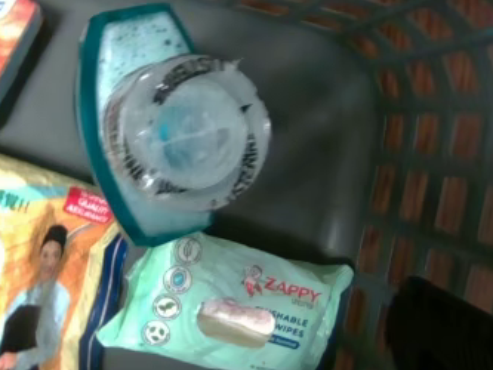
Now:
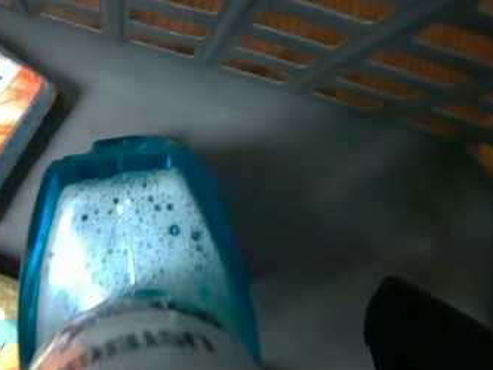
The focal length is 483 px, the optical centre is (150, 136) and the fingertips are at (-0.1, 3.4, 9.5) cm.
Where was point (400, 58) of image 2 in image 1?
out of view
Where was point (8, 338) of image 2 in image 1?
[31, 197]
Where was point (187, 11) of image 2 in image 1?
out of view
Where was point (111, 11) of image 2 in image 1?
out of view
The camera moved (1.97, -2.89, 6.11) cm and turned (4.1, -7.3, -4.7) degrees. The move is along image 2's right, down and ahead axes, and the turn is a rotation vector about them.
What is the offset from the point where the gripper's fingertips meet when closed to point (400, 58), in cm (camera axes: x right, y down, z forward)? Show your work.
In image 1: out of view, so can't triangulate
Depth by eye ~ 13.2 cm
Right of the camera = (x - centre x) * depth / focal length = (400 - 150) * 13.2 / 483 = 6.8 cm
Down from the camera = (y - centre y) * depth / focal length = (58 - 136) * 13.2 / 483 = -2.1 cm
From the fingertips = (right, down, depth) - fingertips = (6.8, -2.1, 13.2) - (-0.1, 3.4, 9.5) = (6.9, -5.5, 3.7) cm
Between the fingers? no
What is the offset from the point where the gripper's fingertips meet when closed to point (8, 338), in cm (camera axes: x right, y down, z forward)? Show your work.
In image 1: (31, 197)
Lens distortion: small
Corrected for the turn = (31, 197) rotated by (-4.1, 7.3, 4.7) degrees = (88, 223)
Shift in y = 223 - 338 = -115 px
Pixels from centre = 223 - 136 = 87 px
Depth = (focal length * move down - pixels from centre * move ahead) / shift = (483 * (-2.89) - 87 * 6.11) / (-115) = (-1395.87 - 531.57) / (-115) = -1927.44 / (-115) = 16.8 cm
Right of the camera = (x - centre x) * depth / focal length = (8 - 150) * 16.8 / 483 = -4.9 cm
Down from the camera = (y - centre y) * depth / focal length = (338 - 136) * 16.8 / 483 = 7.0 cm
From the fingertips = (right, down, depth) - fingertips = (-4.9, 7.0, 16.8) - (-0.1, 3.4, 9.5) = (-4.8, 3.6, 7.3) cm
Between the fingers? no
